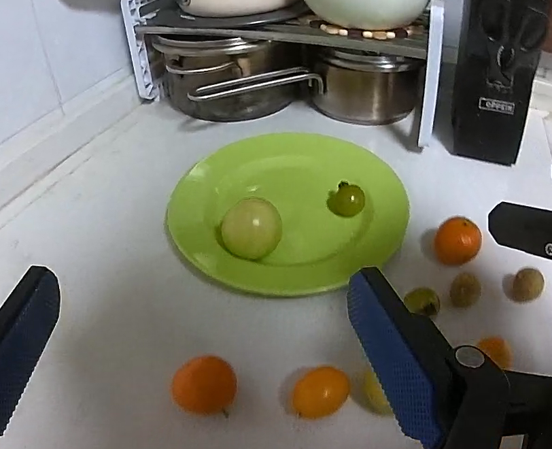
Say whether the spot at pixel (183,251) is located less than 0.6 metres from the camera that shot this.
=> Yes.
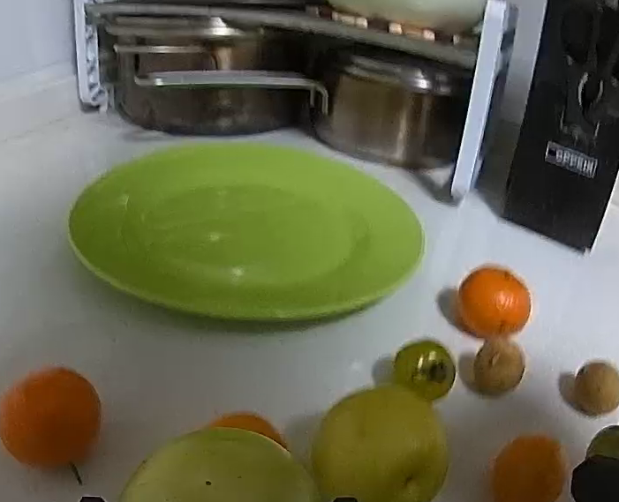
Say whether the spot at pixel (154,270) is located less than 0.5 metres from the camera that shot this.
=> Yes.
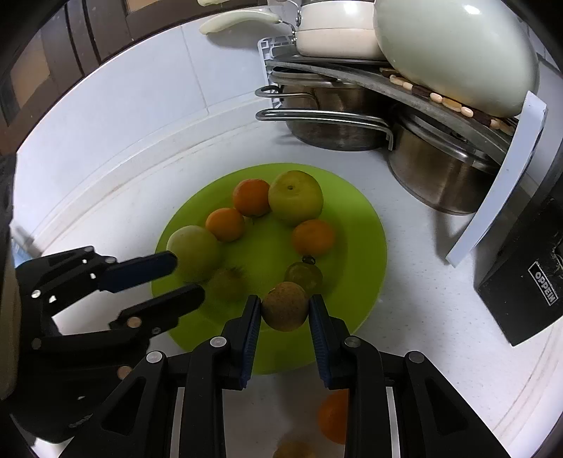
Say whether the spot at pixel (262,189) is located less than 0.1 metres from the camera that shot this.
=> No.
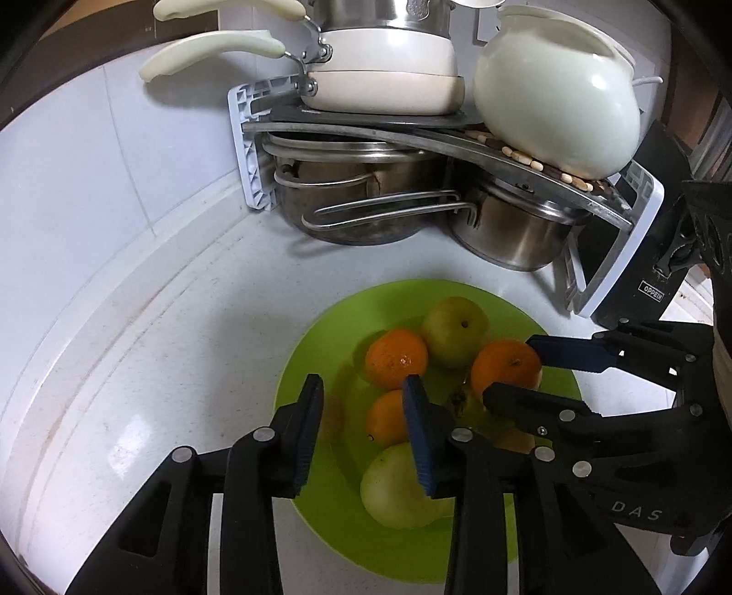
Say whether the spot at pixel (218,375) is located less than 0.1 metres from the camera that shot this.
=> No.
